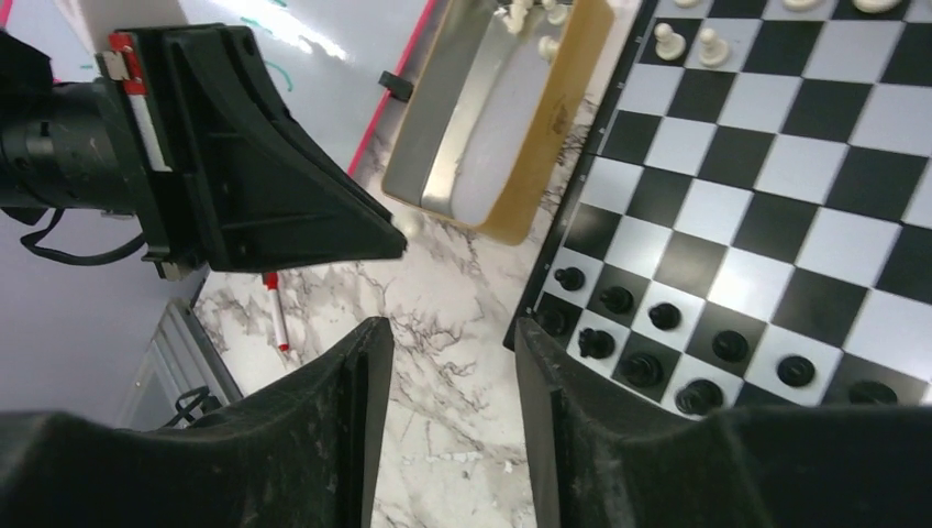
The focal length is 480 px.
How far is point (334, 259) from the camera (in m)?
0.226
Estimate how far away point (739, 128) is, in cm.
26.6
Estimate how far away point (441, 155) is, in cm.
41.4
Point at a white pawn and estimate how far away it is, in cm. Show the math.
Pixel: (713, 54)
Endpoints: (714, 30), (714, 67)
Apparent size = 67 − 30 = 37 px
Actual size ≈ 2.1 cm
Depth = focal length × actual size ÷ apparent size = 480 × 2.1 ÷ 37 = 27.2 cm
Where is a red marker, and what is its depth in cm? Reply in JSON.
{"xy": [279, 336], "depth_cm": 50.5}
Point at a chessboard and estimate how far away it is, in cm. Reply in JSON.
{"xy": [729, 285], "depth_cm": 25.5}
